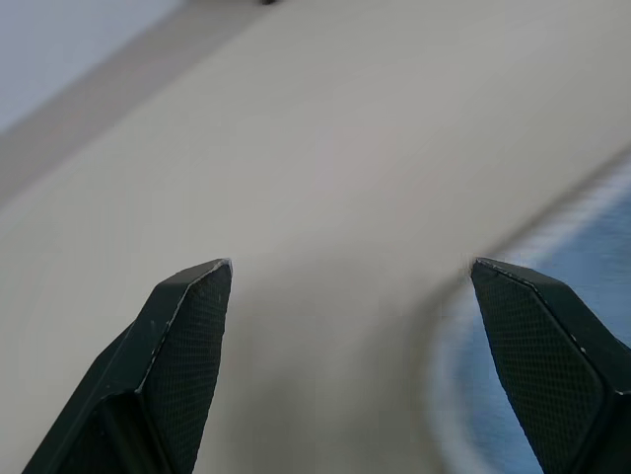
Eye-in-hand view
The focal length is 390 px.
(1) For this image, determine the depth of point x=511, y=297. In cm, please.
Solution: around 8.1 centimeters
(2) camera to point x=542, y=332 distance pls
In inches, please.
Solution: around 2.7 inches
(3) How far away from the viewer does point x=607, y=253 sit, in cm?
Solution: around 12.5 centimeters
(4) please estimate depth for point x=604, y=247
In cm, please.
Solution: around 12.6 centimeters
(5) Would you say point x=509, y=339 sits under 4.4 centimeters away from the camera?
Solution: no
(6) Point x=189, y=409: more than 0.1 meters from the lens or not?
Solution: no
